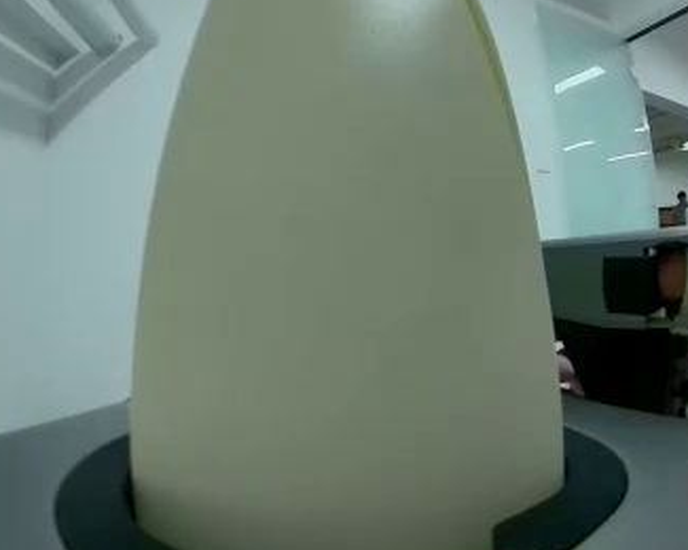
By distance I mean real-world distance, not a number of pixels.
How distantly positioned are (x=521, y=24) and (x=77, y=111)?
235.0 cm

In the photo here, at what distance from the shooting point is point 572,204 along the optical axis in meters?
1.47

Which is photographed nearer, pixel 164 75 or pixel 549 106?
pixel 164 75

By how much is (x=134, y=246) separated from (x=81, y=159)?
18.35 inches

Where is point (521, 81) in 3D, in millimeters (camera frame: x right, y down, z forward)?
(947, -1008, 1362)

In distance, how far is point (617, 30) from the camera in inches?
54.18

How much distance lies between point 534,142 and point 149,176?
182.9cm

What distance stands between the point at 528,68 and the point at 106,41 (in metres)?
2.10

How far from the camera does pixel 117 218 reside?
115.5cm

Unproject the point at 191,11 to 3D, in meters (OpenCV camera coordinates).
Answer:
(-0.723, -1.186, 1.098)

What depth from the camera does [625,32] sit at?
1.33 m

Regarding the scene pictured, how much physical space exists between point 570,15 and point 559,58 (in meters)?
0.44

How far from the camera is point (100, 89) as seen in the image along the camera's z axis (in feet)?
3.54

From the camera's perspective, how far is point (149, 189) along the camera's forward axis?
1.17 m

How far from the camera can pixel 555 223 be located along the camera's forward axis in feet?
4.78

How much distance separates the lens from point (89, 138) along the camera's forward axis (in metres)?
1.10

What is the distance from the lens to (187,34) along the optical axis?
1.11 m

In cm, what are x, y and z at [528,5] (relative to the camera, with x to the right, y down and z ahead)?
(110.7, -158.7, 133.3)

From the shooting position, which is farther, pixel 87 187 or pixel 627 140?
pixel 627 140

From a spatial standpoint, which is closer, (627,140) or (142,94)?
(142,94)

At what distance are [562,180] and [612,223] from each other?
1.584 ft
